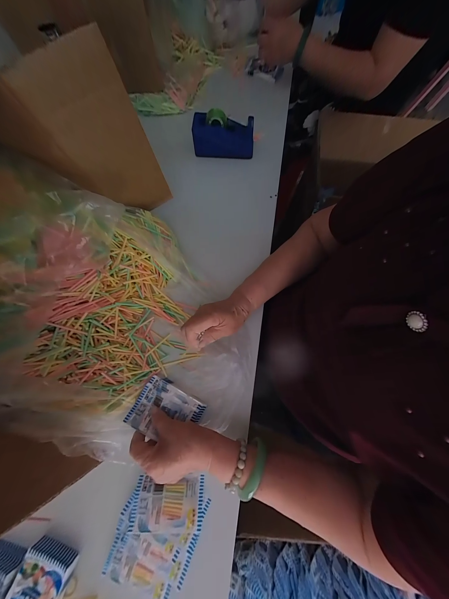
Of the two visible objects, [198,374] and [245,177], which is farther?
[245,177]

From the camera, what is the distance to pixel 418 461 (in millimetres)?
162

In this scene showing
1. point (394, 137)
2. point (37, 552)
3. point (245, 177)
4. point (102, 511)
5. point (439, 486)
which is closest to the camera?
point (439, 486)

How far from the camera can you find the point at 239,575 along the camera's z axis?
1.117ft

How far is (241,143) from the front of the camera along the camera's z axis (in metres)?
0.48

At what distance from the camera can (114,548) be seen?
0.29 metres

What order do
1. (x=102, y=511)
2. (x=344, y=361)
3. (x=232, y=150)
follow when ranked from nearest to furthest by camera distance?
(x=344, y=361), (x=102, y=511), (x=232, y=150)

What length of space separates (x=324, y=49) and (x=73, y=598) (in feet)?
4.27

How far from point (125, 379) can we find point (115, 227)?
286mm

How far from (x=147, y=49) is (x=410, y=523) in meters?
0.94

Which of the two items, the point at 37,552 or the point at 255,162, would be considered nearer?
the point at 37,552

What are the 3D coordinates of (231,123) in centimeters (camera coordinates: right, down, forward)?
(1.6, -42.0, 46.3)

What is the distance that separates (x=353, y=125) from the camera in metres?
0.59

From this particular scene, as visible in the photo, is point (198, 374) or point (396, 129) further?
point (396, 129)

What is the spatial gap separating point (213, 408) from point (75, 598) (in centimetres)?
32.5

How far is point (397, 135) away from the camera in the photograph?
0.61 m

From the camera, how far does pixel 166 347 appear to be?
382 mm

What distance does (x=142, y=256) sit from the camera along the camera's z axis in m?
0.39

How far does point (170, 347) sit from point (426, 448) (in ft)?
1.16

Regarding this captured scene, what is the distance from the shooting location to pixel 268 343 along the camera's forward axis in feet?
1.31

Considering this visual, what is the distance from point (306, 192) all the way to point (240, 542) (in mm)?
975

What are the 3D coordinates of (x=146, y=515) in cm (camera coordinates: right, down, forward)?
(-11.7, 32.1, 28.8)

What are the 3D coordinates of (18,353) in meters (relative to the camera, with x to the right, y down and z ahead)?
(-0.317, 0.084, 0.297)
